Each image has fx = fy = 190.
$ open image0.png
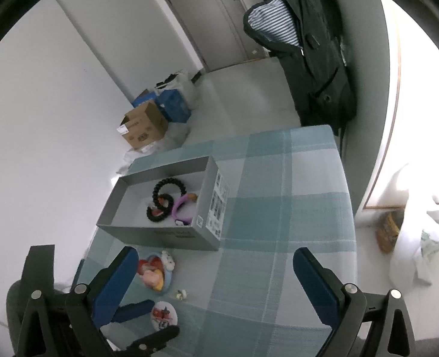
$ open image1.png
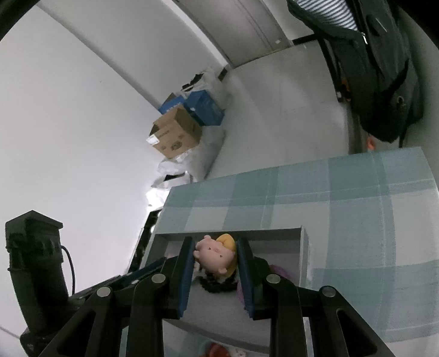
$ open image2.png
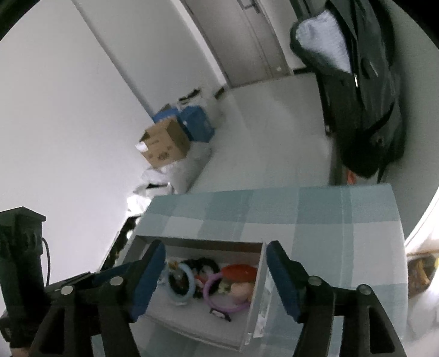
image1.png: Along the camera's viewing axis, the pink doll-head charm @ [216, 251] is 11.2 cm out.
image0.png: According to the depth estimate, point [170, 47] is 168.9 cm from the camera.
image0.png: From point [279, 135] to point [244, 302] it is 24.9 cm.
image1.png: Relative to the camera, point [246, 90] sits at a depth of 150.9 cm.
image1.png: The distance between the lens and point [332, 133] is 72.9 cm.
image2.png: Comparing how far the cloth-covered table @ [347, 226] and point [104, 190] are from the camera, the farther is point [104, 190].
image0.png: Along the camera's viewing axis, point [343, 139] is 51.5 cm out.
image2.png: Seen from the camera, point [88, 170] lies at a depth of 85.9 cm.
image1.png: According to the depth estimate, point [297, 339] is 3.8 cm from the camera.
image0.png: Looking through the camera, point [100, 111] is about 99.8 cm away.
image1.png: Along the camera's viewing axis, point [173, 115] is 101.3 cm out.
